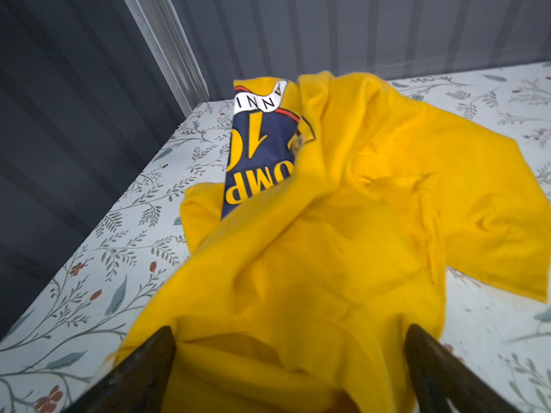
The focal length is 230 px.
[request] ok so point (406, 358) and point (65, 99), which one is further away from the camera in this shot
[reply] point (65, 99)
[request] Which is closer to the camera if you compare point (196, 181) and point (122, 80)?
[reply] point (196, 181)
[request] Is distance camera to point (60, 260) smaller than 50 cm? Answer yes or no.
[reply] yes
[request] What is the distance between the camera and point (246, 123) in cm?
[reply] 19.1
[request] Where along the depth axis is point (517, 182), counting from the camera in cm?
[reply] 15.7
